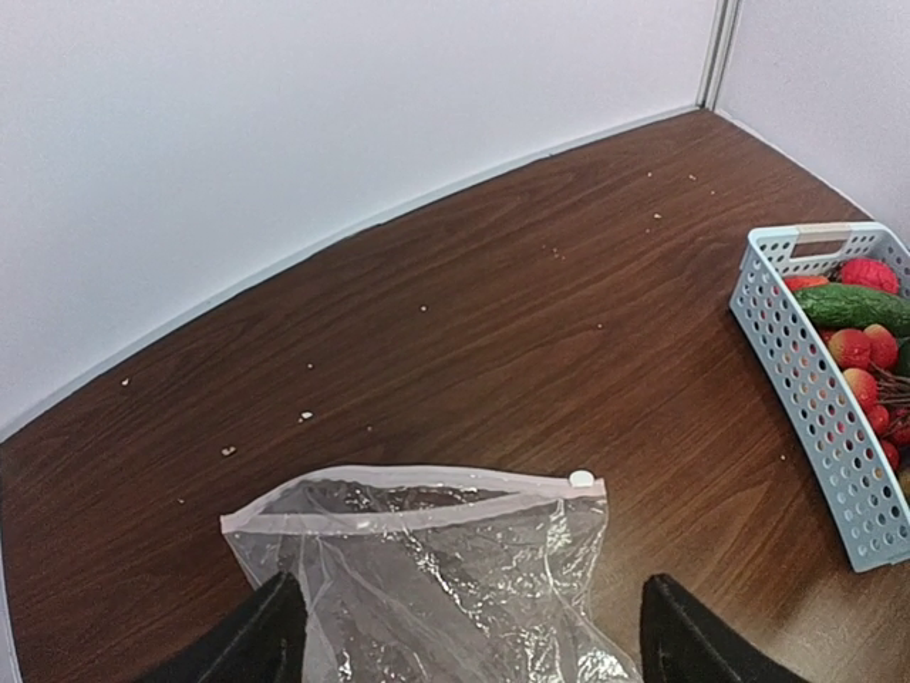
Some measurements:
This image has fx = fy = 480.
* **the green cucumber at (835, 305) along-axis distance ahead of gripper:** 25 centimeters
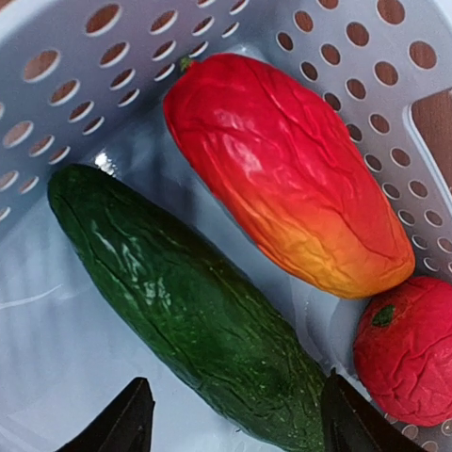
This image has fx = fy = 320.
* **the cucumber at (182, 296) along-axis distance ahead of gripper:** 1 centimeter
